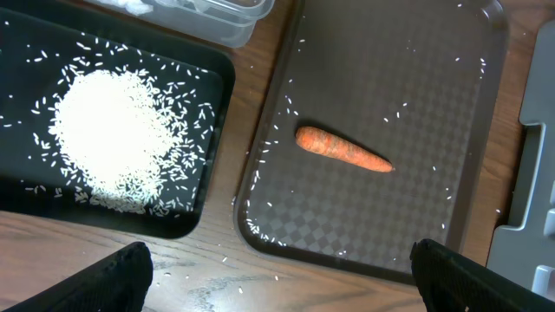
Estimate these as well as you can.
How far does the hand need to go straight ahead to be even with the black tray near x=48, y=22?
9.2 in
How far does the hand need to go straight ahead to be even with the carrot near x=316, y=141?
8.4 in
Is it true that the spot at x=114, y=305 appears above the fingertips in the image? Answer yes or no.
no
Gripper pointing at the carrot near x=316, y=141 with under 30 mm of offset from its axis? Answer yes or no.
no
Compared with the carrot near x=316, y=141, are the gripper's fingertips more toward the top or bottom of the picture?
bottom
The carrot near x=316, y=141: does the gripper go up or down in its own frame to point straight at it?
down
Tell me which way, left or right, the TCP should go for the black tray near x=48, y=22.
left
